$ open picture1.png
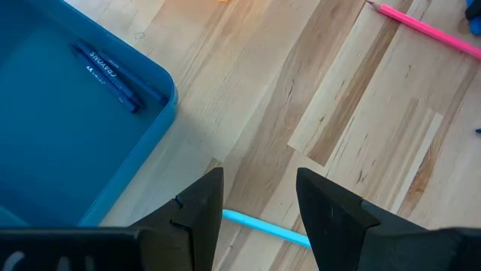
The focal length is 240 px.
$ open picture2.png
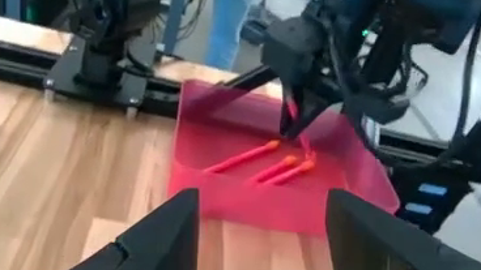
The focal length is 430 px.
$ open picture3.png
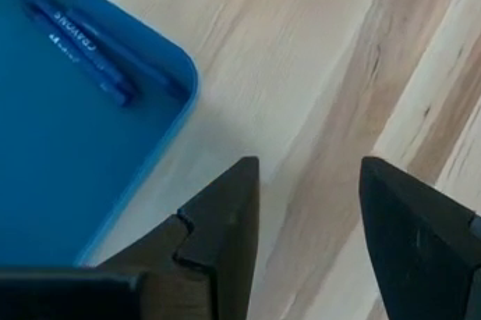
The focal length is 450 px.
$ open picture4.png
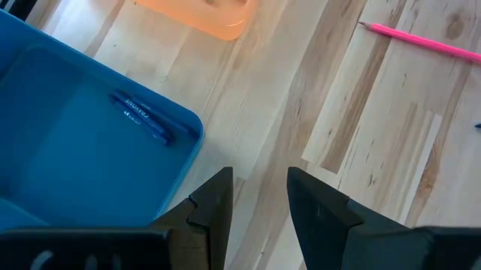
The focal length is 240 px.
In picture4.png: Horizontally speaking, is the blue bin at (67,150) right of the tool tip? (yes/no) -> No
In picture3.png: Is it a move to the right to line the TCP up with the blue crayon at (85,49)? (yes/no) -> No
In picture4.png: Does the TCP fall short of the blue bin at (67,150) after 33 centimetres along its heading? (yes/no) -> No
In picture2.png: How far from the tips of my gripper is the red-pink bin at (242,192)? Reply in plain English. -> About 33.3 centimetres from the red-pink bin at (242,192).
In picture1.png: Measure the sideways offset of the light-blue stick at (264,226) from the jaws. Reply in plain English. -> I'd say 1.1 centimetres right.
